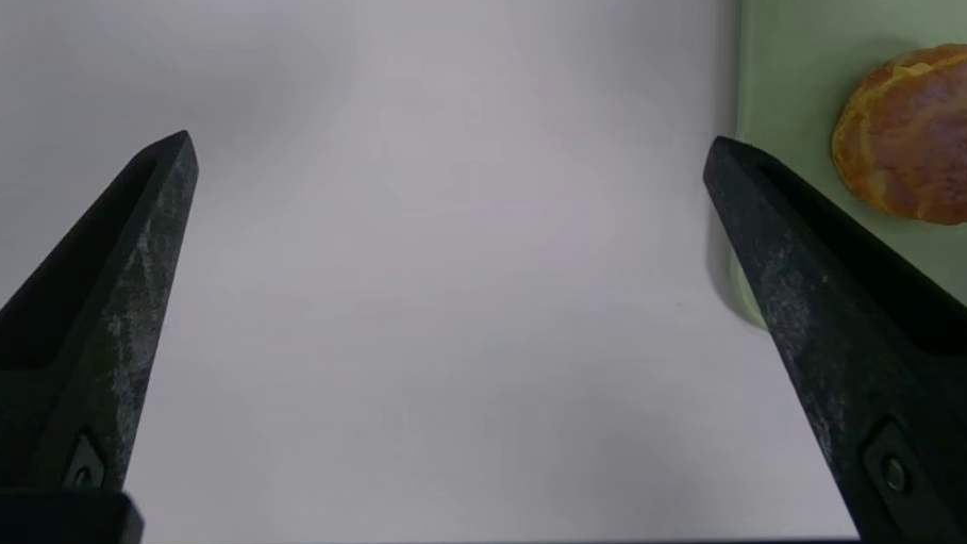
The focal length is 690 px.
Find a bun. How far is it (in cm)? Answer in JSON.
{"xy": [943, 144], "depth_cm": 26.3}
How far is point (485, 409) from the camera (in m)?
0.306
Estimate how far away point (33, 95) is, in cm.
31.5
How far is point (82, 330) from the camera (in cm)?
7.8
